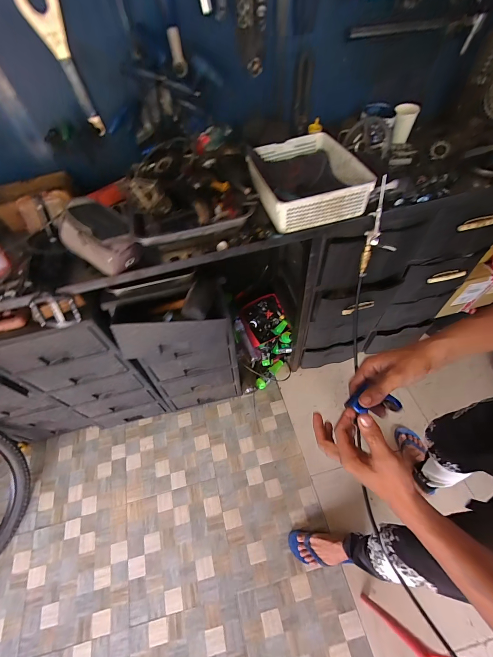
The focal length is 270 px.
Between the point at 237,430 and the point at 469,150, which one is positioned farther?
the point at 237,430

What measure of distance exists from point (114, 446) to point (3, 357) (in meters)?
0.686

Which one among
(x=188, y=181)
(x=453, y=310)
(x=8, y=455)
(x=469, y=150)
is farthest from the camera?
(x=453, y=310)

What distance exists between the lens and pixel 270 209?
728 millimetres

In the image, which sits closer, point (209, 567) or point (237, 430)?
point (209, 567)

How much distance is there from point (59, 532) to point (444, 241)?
182.0cm

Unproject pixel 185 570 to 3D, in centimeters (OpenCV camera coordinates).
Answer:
(-23.5, 93.3, 96.5)

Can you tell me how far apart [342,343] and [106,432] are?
1.221 m

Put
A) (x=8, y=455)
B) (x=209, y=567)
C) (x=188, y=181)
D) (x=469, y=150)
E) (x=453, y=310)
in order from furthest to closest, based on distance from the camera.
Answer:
(x=453, y=310) → (x=8, y=455) → (x=209, y=567) → (x=469, y=150) → (x=188, y=181)

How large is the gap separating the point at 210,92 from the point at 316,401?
47.94 inches

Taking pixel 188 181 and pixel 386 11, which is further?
pixel 386 11

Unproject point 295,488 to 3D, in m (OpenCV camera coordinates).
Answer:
(0.207, 0.690, 1.114)

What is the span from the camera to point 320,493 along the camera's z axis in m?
1.086

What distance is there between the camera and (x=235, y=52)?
75.0 cm

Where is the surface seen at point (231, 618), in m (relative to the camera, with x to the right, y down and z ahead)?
(-0.055, 1.025, 0.877)

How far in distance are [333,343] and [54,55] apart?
123.8 centimetres

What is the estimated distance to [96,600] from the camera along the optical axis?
0.924m

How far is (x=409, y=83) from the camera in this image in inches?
35.50

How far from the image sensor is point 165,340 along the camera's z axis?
2.527ft

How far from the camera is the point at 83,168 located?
856 millimetres

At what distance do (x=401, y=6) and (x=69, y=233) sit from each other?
1.012 m

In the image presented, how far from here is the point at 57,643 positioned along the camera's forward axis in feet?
2.822

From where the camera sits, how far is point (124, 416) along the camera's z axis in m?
1.268
